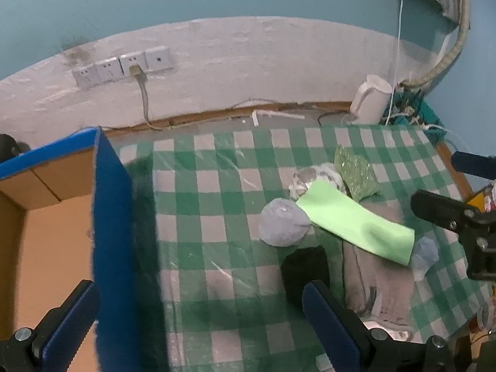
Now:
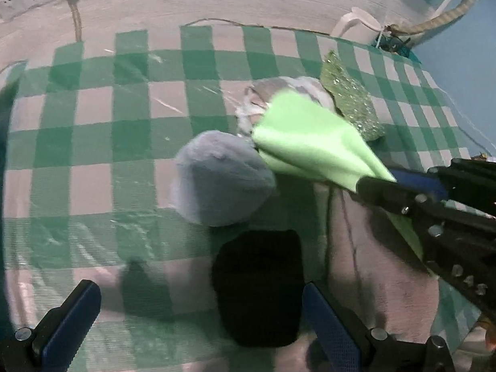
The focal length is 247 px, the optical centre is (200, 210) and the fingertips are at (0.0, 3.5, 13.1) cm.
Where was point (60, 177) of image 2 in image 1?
[194, 221]
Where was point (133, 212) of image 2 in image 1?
[237, 241]
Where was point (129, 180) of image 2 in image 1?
[234, 224]
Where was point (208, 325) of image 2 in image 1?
[280, 302]
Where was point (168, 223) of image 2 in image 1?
[257, 247]
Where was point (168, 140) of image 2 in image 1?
[253, 204]
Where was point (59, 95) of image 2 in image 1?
[184, 172]
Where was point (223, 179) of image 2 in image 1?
[286, 221]
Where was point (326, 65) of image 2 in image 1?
[337, 155]
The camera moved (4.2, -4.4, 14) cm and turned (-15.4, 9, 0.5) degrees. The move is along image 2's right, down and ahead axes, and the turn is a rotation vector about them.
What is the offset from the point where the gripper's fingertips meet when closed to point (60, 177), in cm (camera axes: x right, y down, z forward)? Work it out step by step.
In image 1: (194, 221)
Lens distortion: too large to triangulate
Depth by eye: about 14.9 cm
Right of the camera: about -9.6 cm
Down from the camera: about -2.2 cm
From the fingertips = (right, down, depth) - fingertips = (-9.6, -2.2, 14.9) - (0.0, 3.5, 13.1) = (-9.6, -5.7, 1.8) cm
Between the fingers? no
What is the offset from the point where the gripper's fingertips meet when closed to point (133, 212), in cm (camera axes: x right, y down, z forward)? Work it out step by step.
In image 1: (237, 241)
Lens distortion: small
Without the rotation = (237, 241) rotated by (15.4, -9, -0.5) degrees = (198, 174)
Parallax in x = 198 - 133 = 65 px
Pixels from centre = 198 - 200 = -2 px
Depth = (focal length * move right - pixels from centre * move ahead) / parallax = (247 * 4.2 - (-2) * 14) / 65 = (1037.4 - (-28)) / 65 = 1065.4 / 65 = 16.4 cm
Right of the camera = (x - centre x) * depth / focal length = (133 - 200) * 16.4 / 247 = -4.4 cm
Down from the camera = (y - centre y) * depth / focal length = (212 - 210) * 16.4 / 247 = 0.1 cm
From the fingertips = (right, down, depth) - fingertips = (-4.4, 0.1, 16.4) - (0.0, 3.5, 13.1) = (-4.4, -3.4, 3.3) cm
Between the fingers? no
